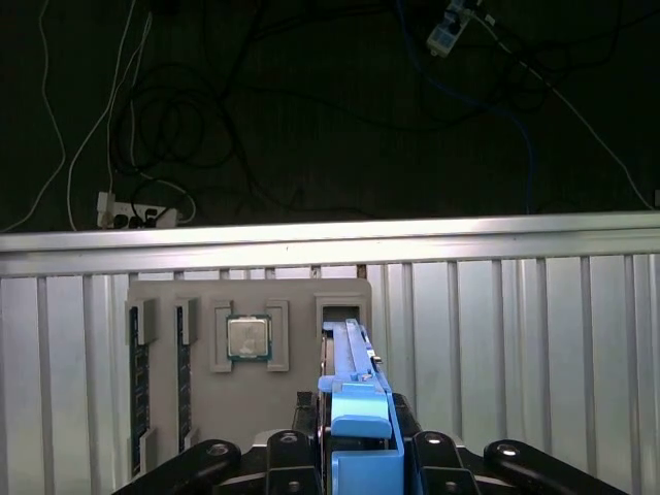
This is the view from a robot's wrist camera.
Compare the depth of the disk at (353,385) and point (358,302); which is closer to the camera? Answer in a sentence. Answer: Out of the disk at (353,385) and point (358,302), closest to the camera is the disk at (353,385).
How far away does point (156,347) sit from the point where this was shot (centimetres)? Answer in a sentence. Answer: Relative to the camera, point (156,347) sits at a depth of 34.5 cm.
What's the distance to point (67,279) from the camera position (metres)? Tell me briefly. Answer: Point (67,279) has a depth from the camera of 0.350 m.
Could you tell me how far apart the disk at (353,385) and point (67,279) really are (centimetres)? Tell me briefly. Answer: The disk at (353,385) and point (67,279) are 31.2 cm apart.
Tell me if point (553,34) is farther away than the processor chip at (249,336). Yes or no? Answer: yes
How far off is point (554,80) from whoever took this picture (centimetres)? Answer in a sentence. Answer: Seen from the camera, point (554,80) lies at a depth of 119.8 cm.
